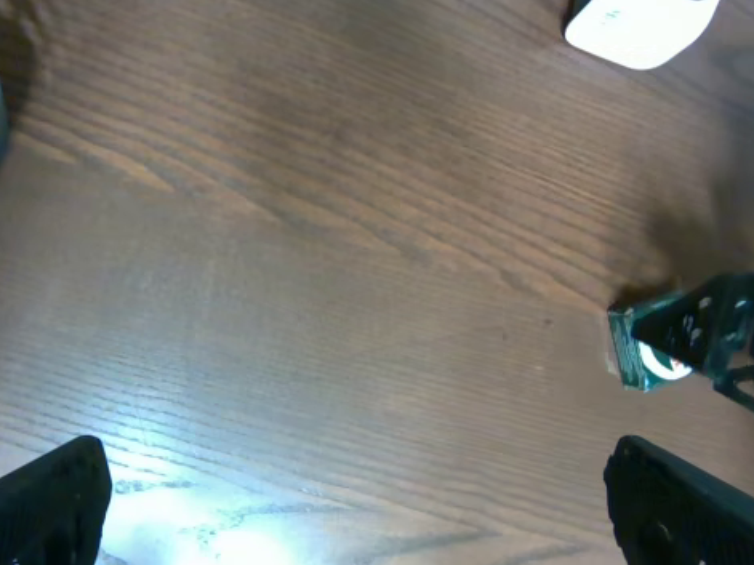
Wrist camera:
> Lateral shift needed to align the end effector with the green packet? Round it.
right by 22 centimeters
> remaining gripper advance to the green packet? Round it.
25 centimeters
